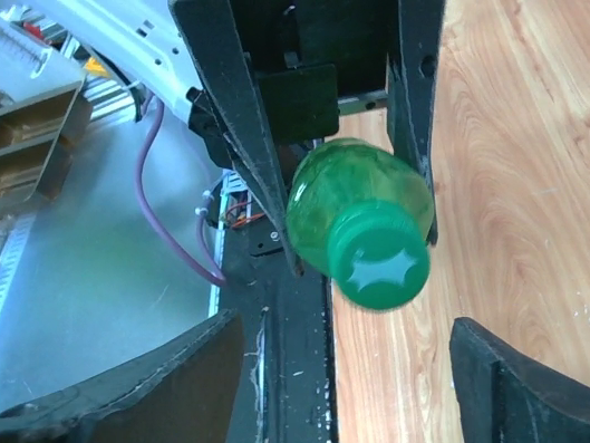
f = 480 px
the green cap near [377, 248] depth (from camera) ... 13.5 cm.
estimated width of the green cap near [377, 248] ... 2.8 cm.
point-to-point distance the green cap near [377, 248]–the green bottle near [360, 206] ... 1.6 cm.
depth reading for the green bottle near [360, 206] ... 14.4 cm.
